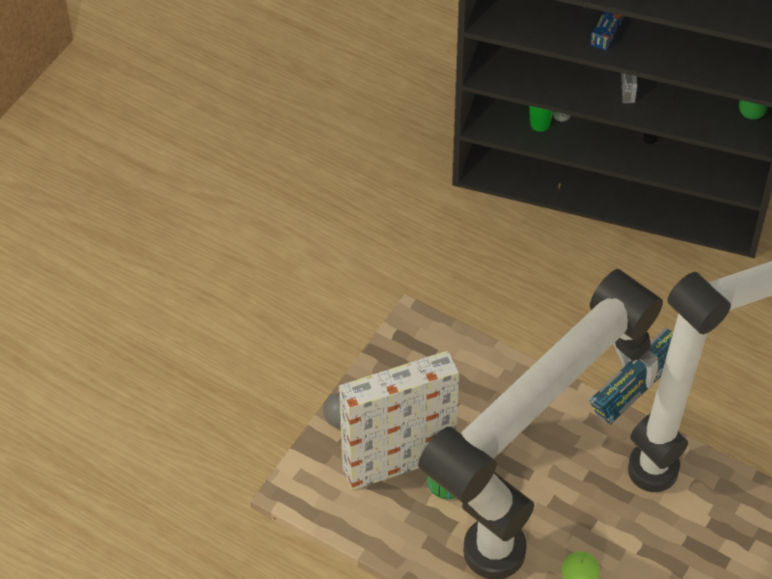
<question>Depth estimate for the box seen at (629, 382), please. A rough figure will do.</question>
<answer>3.7 m</answer>
<question>Measure the surface at (446, 436) to the surface at (624, 428), straight line. A rough figure will do.</question>
<answer>0.7 m</answer>
<question>Which has the lower depth value, the surface at (101, 344) or the surface at (446, 436)?</question>
<answer>the surface at (446, 436)</answer>
<question>What's the as-the-crow-flies distance from the box seen at (629, 382) to the surface at (466, 563)? A rough figure will do.</question>
<answer>0.4 m</answer>
<question>How far apart are the surface at (101, 344) and the surface at (481, 299) in real space, point to point? A rough figure will do.</question>
<answer>0.9 m</answer>
<question>Looking at this photo, what's the depth of the surface at (481, 299)? A rough figure will do.</question>
<answer>5.1 m</answer>
<question>how far away is the surface at (502, 488) from the camera in this shot
A rough figure will do.</question>
<answer>3.5 m</answer>
